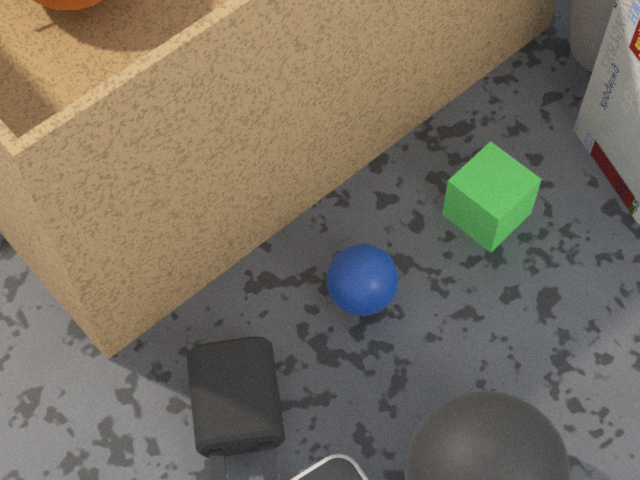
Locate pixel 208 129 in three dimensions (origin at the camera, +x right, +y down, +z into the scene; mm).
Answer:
(-44, -44, 431)

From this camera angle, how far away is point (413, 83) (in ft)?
1.743

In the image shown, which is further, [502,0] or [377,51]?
[502,0]

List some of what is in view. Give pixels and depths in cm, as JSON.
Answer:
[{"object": "block", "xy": [490, 196], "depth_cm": 51.1}]

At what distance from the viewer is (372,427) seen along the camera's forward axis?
48.9 centimetres

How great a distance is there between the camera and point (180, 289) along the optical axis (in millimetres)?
510

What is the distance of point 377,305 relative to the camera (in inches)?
19.56

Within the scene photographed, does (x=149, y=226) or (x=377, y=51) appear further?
(x=377, y=51)

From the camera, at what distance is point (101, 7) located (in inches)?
23.96

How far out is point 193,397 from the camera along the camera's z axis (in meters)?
0.478

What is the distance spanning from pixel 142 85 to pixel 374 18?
12.4 centimetres

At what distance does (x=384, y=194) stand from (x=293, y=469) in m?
0.149

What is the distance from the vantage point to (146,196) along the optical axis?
1.421ft

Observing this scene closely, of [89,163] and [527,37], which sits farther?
[527,37]

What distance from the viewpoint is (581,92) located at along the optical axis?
1.900ft

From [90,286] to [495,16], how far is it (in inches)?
9.57

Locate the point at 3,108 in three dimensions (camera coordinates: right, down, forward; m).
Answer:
(-0.167, -0.069, 0.575)

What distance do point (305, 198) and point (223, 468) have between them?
0.141m
